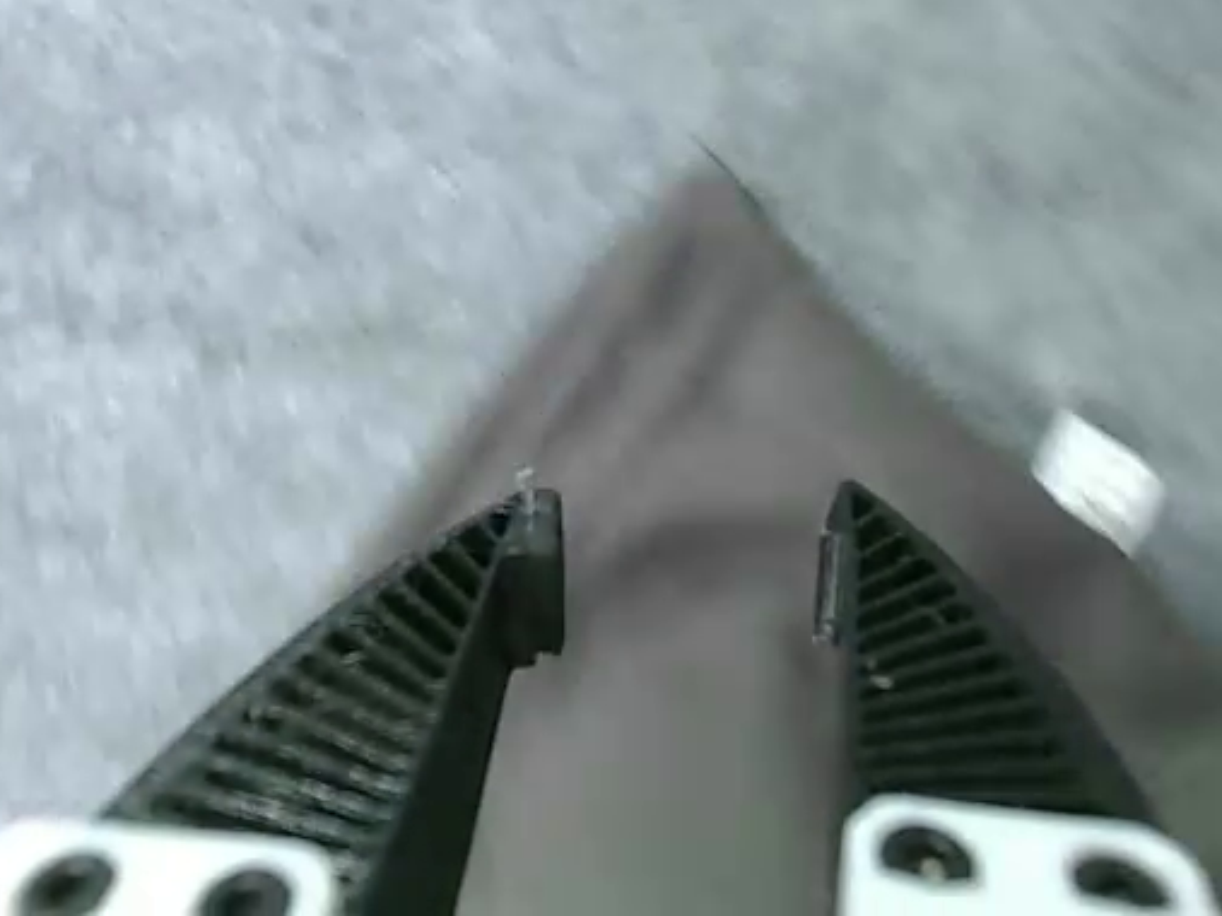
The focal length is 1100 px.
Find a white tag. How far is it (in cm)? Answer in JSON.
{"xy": [1097, 478], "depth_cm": 16.9}
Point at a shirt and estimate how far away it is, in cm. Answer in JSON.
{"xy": [692, 386], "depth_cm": 16.9}
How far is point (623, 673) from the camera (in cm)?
18.1
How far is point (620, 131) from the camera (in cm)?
15.8
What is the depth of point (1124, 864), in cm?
7.2
